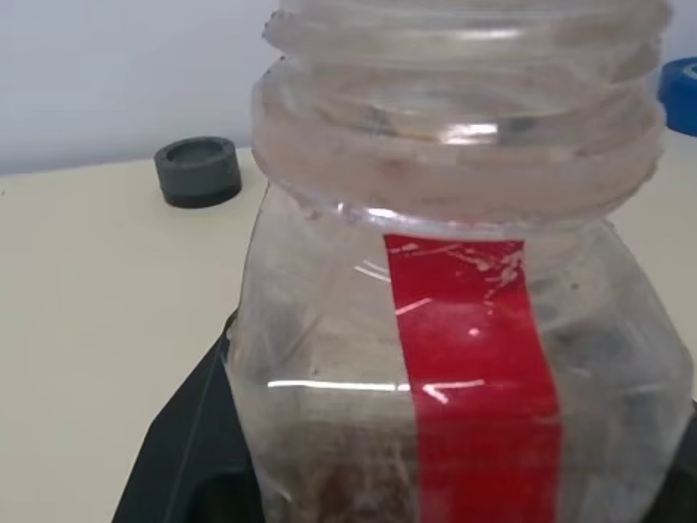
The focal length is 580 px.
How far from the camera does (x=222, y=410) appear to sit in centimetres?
6.9

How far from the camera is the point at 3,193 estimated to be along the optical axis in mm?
470

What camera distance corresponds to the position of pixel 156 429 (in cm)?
7.0

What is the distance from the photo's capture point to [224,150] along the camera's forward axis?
17.26 inches

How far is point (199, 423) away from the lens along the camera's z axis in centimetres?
6.8

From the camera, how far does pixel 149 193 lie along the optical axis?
0.461 m
